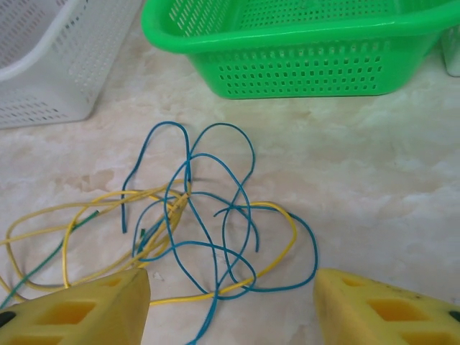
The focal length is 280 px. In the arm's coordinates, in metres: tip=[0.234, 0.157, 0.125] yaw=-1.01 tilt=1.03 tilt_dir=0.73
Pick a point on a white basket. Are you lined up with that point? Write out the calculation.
White basket: pixel (60, 44)
Going straight down, the gripper lands at: (278, 317)
Offset right in the picture: about -0.178 m
Offset up in the picture: about 0.237 m
Picture right, in the arm's axes = (cos(yaw), sin(yaw)) = (cos(-1.01), sin(-1.01)) = (0.532, -0.847)
Picture up, in the arm's axes = (-sin(yaw), cos(yaw)) = (0.847, 0.532)
Move = offset right * picture right + offset up * picture up = -0.178 * (0.532, -0.847) + 0.237 * (0.847, 0.532) = (0.106, 0.277) m
Target = tip + move = (0.234, 0.157) + (0.106, 0.277) = (0.340, 0.434) m
Length of the move = sqrt(0.106^2 + 0.277^2) = 0.297 m
Lined up (within 0.02 m)? 0.297 >= 0.02, so no
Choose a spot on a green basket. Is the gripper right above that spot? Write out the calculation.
Green basket: pixel (382, 31)
Going straight down, the gripper lands at: (278, 317)
Offset right in the picture: about 0.088 m
Offset up in the picture: about 0.141 m
Picture right, in the arm's axes = (cos(yaw), sin(yaw)) = (cos(-1.01), sin(-1.01)) = (0.532, -0.847)
Picture up, in the arm's axes = (-sin(yaw), cos(yaw)) = (0.847, 0.532)
Move = offset right * picture right + offset up * picture up = 0.088 * (0.532, -0.847) + 0.141 * (0.847, 0.532) = (0.166, 0.000) m
Target = tip + move = (0.234, 0.157) + (0.166, 0.000) = (0.400, 0.157) m
Length of the move = sqrt(0.166^2 + 0.000^2) = 0.166 m
Lined up (within 0.02 m)? 0.166 >= 0.02, so no
